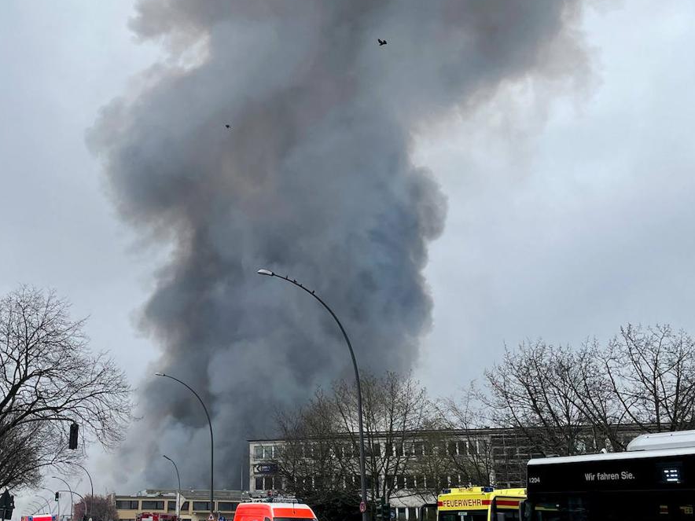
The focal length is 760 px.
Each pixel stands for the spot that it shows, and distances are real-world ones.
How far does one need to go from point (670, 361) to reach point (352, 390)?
26.5 metres

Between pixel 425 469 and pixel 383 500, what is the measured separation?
1837 centimetres

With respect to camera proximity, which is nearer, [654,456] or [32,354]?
[654,456]

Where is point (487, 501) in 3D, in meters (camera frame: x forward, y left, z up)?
(21.99, -4.02, -6.93)

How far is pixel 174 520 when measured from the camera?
68.9m

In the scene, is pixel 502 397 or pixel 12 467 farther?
pixel 12 467

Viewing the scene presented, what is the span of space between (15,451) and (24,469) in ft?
24.8

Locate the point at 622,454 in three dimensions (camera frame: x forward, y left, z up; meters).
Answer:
(11.80, -4.19, -2.97)

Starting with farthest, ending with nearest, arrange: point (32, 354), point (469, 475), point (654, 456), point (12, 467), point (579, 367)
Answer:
point (12, 467) → point (469, 475) → point (579, 367) → point (32, 354) → point (654, 456)

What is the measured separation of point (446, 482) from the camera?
50519 millimetres

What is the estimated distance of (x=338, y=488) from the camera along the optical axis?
50747mm

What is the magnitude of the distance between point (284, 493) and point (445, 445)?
1440 centimetres

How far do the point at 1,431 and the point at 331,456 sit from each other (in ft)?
93.3

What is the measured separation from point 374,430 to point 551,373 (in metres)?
17.4

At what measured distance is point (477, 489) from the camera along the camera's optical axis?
22.7 meters

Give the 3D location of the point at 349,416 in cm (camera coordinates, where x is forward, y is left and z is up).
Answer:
(5360, -12, -1104)

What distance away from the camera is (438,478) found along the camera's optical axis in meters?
49.9

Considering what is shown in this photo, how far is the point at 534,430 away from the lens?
120ft

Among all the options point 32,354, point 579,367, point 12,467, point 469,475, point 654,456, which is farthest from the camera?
point 12,467

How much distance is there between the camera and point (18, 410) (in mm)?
28880

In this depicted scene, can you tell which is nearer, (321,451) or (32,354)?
(32,354)

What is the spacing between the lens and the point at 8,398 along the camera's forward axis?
27.6 m

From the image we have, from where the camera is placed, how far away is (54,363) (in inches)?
1143
